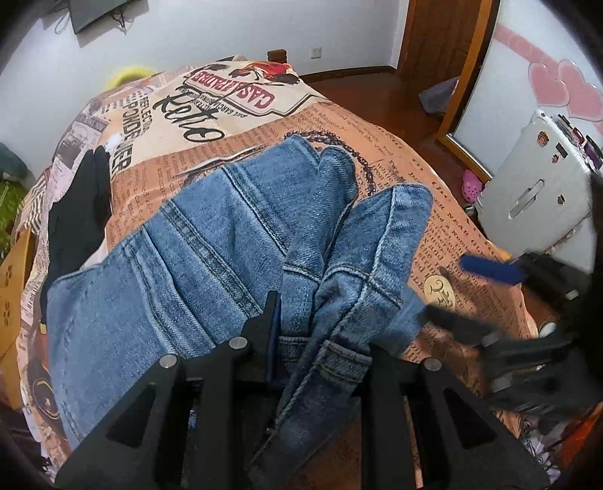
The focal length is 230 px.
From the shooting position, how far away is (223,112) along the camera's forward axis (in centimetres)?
33.8

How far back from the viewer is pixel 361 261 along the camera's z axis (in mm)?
93

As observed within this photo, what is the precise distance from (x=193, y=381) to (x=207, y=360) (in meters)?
0.01

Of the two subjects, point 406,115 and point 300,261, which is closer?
point 300,261

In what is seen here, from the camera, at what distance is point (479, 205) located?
83.5cm

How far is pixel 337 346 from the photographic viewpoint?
7.3 centimetres

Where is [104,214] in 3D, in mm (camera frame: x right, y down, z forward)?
(-238, -35, 200)

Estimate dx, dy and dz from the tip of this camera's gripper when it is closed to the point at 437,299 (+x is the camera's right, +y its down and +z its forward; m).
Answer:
(0.120, 0.015, 0.046)

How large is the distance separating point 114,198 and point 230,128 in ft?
0.65

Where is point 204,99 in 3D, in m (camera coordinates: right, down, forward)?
(-0.191, -0.276, 0.354)

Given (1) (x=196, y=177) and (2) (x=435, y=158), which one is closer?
(1) (x=196, y=177)

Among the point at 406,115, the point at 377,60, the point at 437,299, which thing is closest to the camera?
the point at 437,299

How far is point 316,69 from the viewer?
4.650 ft

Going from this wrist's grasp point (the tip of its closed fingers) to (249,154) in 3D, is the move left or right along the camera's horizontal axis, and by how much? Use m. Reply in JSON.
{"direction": "left", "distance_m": 0.068}

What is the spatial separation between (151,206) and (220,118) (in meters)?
0.20

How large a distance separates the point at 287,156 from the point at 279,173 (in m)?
0.02

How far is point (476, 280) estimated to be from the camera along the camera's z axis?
0.19 meters

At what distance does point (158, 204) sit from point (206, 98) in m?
0.28

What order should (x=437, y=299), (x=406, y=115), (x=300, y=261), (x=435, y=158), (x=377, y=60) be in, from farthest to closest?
(x=377, y=60) > (x=406, y=115) > (x=435, y=158) > (x=437, y=299) > (x=300, y=261)

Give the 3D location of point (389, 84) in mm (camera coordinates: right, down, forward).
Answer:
(737, -1350, 1540)

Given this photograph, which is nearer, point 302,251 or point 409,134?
point 302,251

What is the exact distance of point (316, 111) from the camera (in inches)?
12.48

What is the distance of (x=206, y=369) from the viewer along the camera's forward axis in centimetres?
6.3

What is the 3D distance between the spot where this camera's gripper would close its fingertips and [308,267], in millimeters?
36

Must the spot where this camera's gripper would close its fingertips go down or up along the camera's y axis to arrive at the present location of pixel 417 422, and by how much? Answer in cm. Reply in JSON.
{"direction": "down", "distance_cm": 2.2}

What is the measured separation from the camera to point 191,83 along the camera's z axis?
15.14 inches

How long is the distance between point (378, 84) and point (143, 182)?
1.98m
